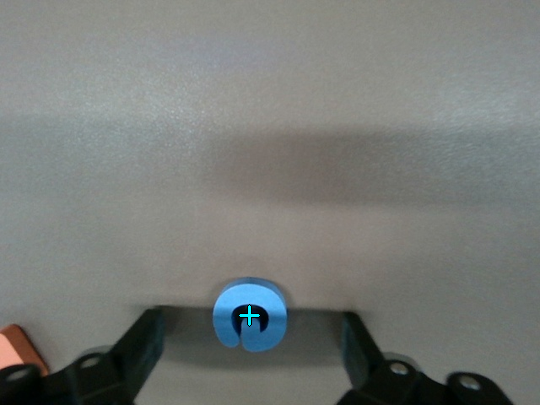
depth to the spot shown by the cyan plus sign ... 14.0 cm
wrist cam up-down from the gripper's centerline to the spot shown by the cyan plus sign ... 1.8 cm up
